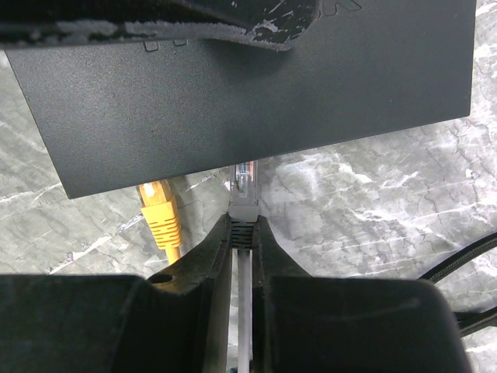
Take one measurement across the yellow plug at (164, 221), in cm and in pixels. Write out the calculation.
Actual size ≈ 1.2 cm
Edges: (149, 225), (178, 219)
Size in the image = sqrt((178 - 149)^2 + (225 - 219)^2) = 30 px
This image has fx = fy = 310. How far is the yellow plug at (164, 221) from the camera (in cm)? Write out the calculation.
Distance = focal length * actual size / size in the image = 310 * 1.2 / 30 = 12.4 cm
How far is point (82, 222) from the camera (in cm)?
14.5
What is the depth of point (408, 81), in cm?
10.9
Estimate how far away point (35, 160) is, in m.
0.134
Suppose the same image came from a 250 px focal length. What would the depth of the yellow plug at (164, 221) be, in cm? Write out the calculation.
Distance = focal length * actual size / size in the image = 250 * 1.2 / 30 = 10.0 cm
